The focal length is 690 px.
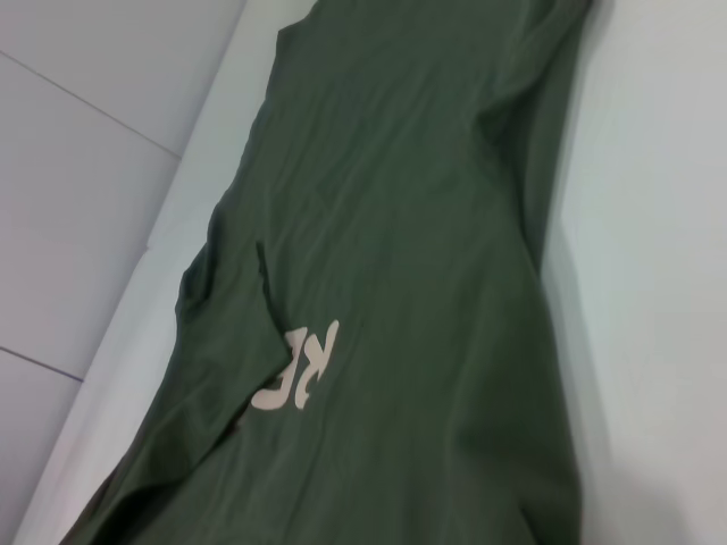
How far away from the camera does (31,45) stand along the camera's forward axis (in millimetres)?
1022

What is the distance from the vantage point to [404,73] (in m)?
0.484

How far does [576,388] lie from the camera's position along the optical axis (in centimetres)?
23.5

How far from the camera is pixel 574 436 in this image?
227mm

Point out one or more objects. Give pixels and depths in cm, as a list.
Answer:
- pale panelled wall (80, 170): 101.2 cm

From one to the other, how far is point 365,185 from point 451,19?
4.95 inches

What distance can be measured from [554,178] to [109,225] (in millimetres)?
854

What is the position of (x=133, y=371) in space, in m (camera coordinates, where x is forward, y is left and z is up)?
(0.718, 0.246, -0.100)

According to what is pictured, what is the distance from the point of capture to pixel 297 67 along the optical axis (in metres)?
0.723

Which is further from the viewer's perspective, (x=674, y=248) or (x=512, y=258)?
(x=512, y=258)

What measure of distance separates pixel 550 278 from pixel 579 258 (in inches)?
0.54

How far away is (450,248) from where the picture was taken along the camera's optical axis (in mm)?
327

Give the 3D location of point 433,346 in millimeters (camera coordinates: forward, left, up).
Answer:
(300, -27, -31)

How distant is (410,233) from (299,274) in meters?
0.121

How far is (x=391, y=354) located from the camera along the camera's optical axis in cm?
32.5

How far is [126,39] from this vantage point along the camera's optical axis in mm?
1107

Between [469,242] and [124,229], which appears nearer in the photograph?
[469,242]

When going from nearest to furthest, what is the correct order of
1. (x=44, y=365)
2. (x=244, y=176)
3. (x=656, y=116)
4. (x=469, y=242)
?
(x=656, y=116)
(x=469, y=242)
(x=244, y=176)
(x=44, y=365)
